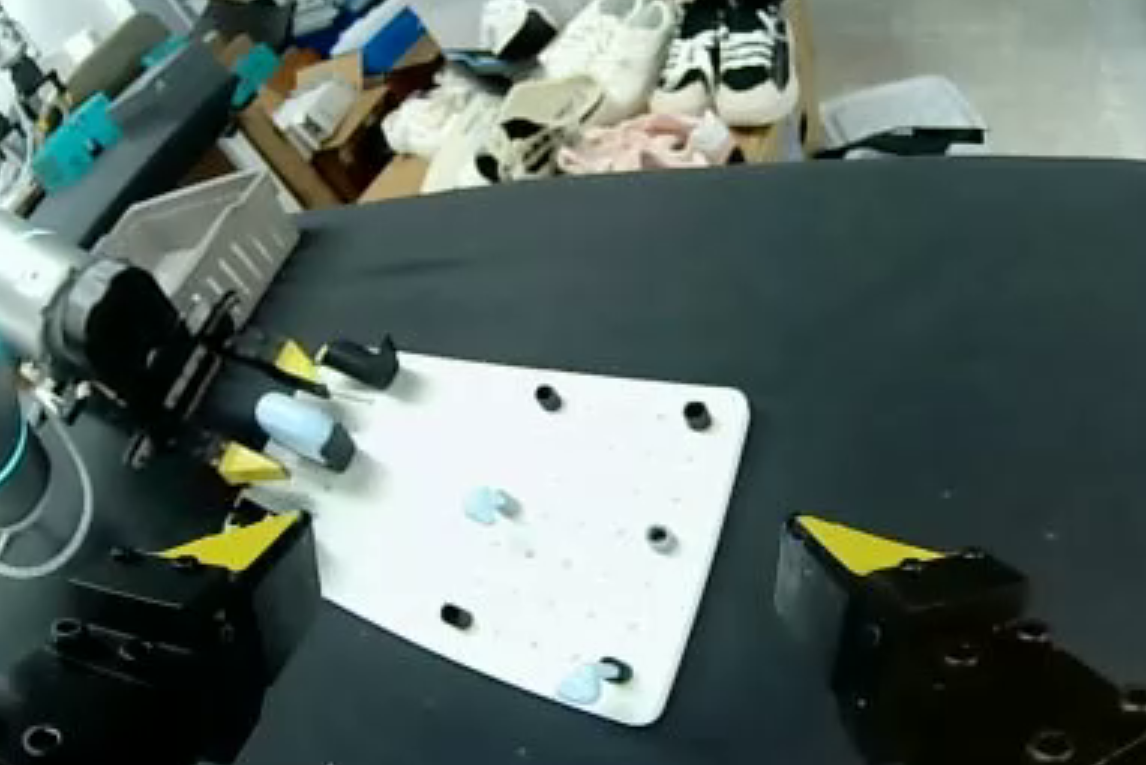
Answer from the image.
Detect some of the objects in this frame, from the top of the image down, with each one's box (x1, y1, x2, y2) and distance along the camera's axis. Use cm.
black and white sneaker: [714, 0, 798, 129], 78.3 cm
white sneaker: [456, 75, 603, 186], 84.5 cm
white plastic crate: [93, 174, 297, 321], 49.9 cm
white pegboard: [252, 354, 750, 726], 27.6 cm

